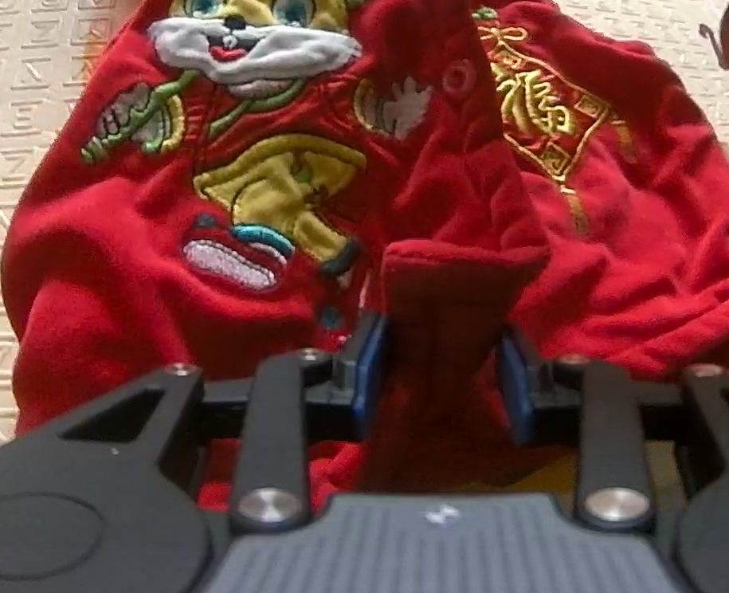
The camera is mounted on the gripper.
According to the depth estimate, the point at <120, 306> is 6.2 inches from the camera.
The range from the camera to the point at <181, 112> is 7.2 inches.
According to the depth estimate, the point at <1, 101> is 8.3 inches from the camera.
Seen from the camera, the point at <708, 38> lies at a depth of 14.6 inches.
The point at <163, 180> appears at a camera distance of 6.9 inches.
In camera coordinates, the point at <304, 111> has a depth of 7.4 inches.
